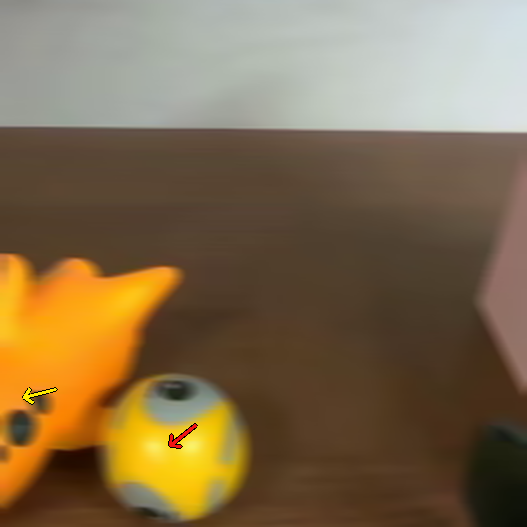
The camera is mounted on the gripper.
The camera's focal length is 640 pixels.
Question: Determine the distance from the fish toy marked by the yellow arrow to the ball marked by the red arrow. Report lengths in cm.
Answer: 6.1 centimeters

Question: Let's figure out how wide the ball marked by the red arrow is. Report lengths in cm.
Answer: 5.7 centimeters

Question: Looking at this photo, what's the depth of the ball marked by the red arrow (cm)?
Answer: 24.0 centimeters

